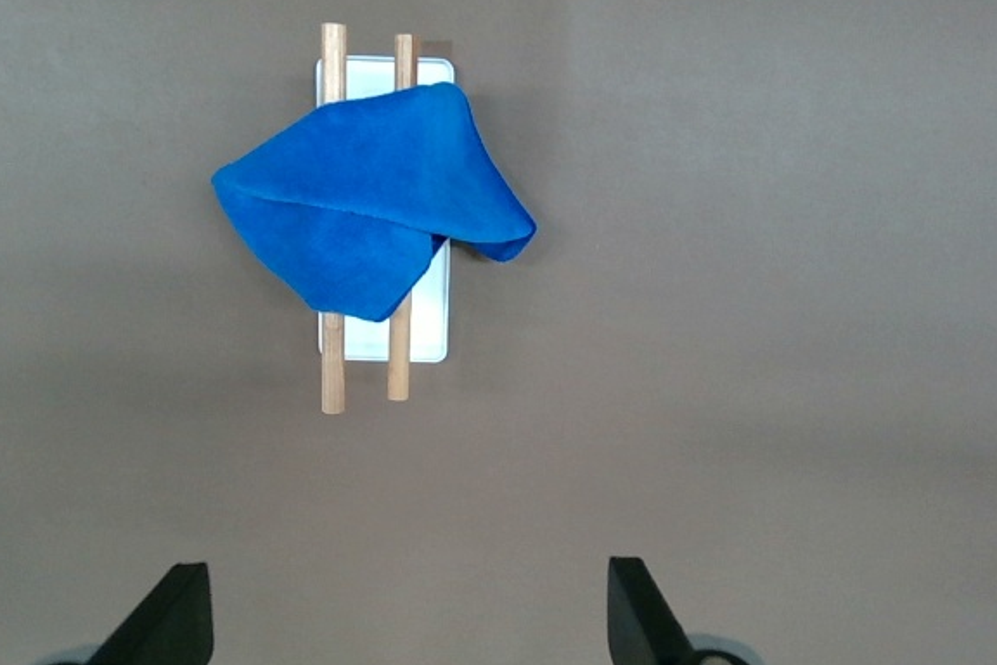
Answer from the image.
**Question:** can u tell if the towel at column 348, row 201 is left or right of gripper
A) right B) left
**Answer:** B

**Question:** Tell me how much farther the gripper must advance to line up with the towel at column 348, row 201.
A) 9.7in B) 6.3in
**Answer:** A

